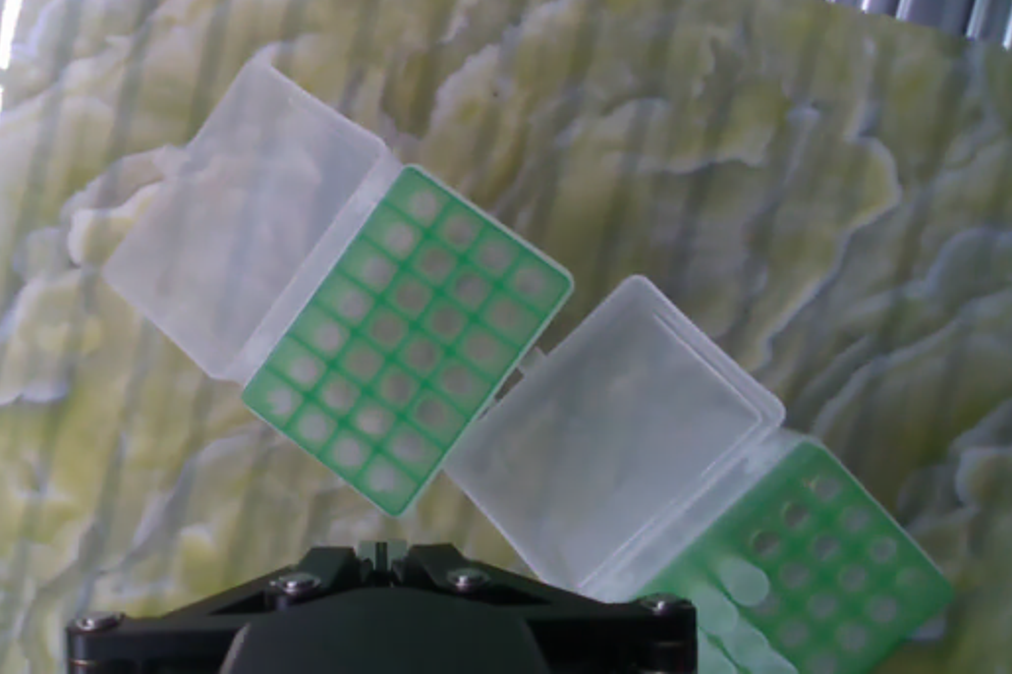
Measured end to end, the grid seen at [435, 303] is approximately 12.0 centimetres.
The grid seen at [435, 303] is at a depth of 36.1 centimetres.
The true width of the grid seen at [435, 303] is 8.3 centimetres.
